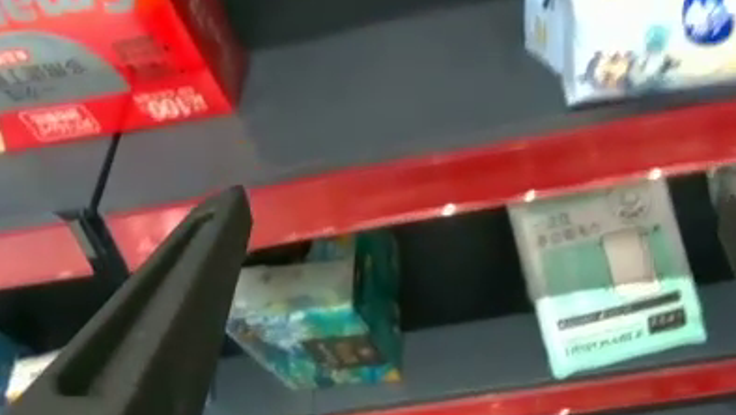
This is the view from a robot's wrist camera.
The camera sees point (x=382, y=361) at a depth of 721 millimeters.
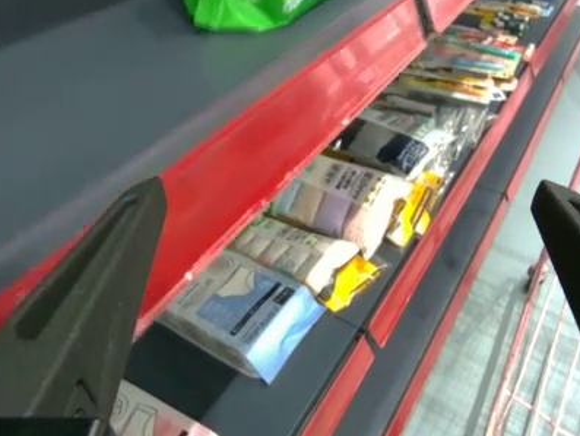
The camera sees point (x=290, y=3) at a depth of 271 millimeters.
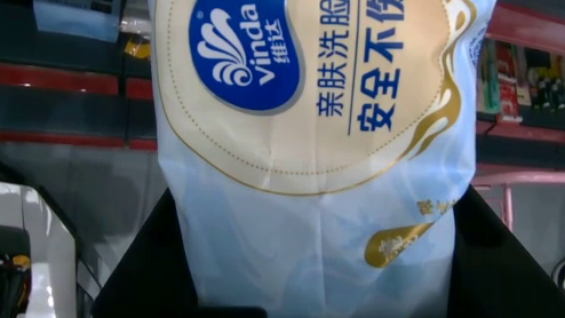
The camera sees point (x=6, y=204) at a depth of 804 millimeters.
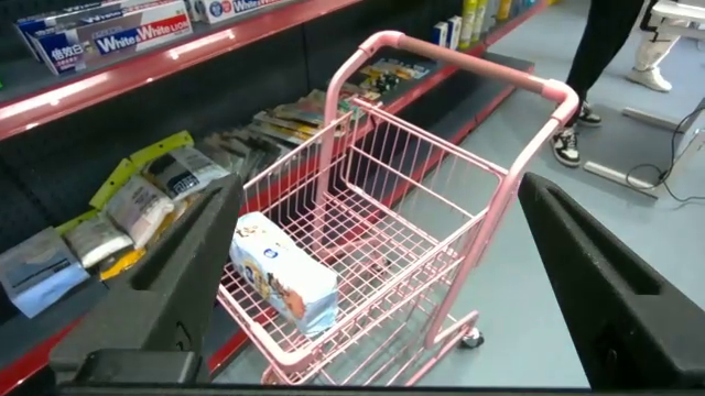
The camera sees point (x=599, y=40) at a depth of 1611 millimeters.
